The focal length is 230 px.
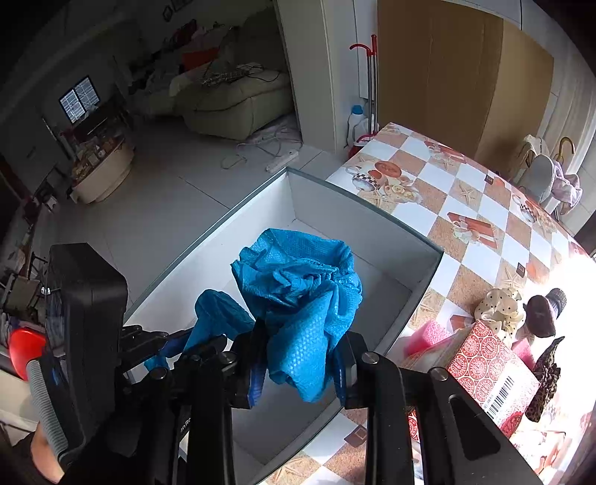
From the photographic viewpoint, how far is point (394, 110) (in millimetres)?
958

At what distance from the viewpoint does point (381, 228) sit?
229 mm

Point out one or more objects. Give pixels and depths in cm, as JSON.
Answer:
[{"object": "table", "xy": [447, 194], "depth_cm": 34.1}]

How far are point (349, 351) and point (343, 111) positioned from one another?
4.451ft

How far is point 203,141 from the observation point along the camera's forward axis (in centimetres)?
164.1

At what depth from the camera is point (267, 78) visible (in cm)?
104.4

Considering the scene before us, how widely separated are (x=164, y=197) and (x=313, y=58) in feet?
4.116

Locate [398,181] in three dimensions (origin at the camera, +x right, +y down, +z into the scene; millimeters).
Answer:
(174, -130, 367)

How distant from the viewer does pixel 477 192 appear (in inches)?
13.12

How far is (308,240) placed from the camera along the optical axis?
0.382ft

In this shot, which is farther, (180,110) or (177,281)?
(180,110)

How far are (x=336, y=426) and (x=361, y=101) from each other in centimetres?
152.5

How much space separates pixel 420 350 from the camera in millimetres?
187

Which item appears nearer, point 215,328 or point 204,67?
point 215,328

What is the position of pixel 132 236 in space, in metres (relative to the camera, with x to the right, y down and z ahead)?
(-1.098, -0.121, 1.214)

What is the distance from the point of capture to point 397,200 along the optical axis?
346mm

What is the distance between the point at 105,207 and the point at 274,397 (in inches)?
88.13

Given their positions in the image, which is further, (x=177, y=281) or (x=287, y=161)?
(x=287, y=161)
